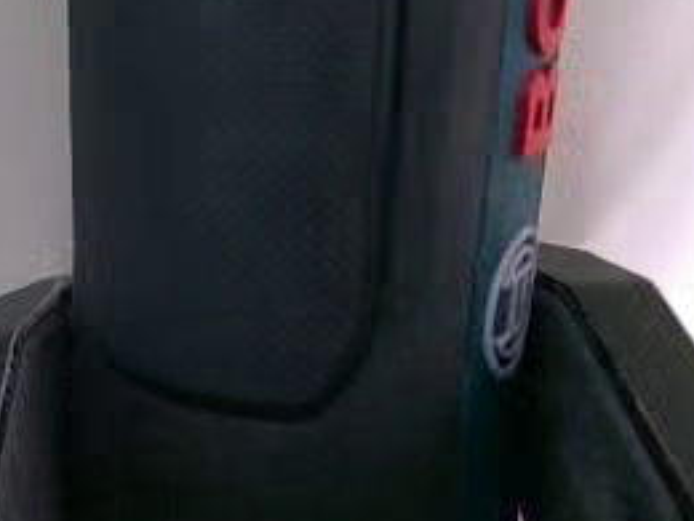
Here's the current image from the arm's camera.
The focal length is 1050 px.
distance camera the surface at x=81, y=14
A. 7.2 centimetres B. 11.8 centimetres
A
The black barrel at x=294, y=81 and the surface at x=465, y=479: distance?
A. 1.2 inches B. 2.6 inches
A
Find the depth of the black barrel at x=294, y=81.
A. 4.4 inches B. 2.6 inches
B
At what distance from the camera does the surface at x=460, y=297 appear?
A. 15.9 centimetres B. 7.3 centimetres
B
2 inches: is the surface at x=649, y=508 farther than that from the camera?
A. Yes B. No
A
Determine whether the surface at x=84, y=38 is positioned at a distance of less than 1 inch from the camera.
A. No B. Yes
A
